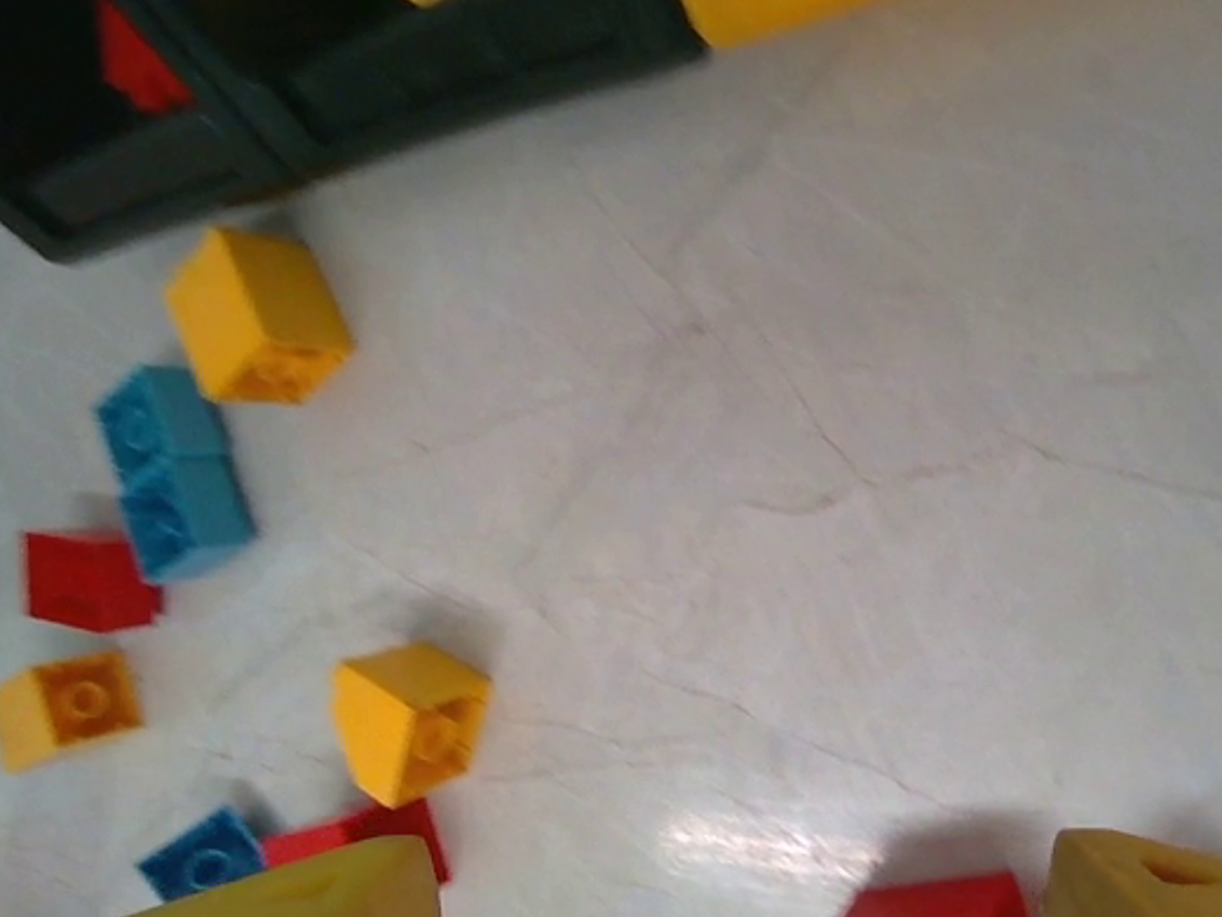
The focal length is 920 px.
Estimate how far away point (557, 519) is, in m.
0.25
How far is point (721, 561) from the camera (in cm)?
23.0
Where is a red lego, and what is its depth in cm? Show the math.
Location: (85, 582)
Edge pixels: (92, 531), (92, 632)
Size in the image = 632 − 531 = 101 px
Real size ≈ 3.5 cm
Distance = focal length × real size ÷ size in the image = 920 × 3.5 ÷ 101 = 31.9 cm
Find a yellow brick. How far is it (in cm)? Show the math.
Location: (252, 306)
Edge pixels: (221, 228), (291, 402)
Size in the image = √((291 − 221)² + (402 − 228)²) = 188 px
Real size ≈ 5.4 cm
Distance = focal length × real size ÷ size in the image = 920 × 5.4 ÷ 188 = 26.4 cm
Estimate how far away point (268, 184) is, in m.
0.24
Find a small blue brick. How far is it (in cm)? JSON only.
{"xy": [214, 852], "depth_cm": 30.6}
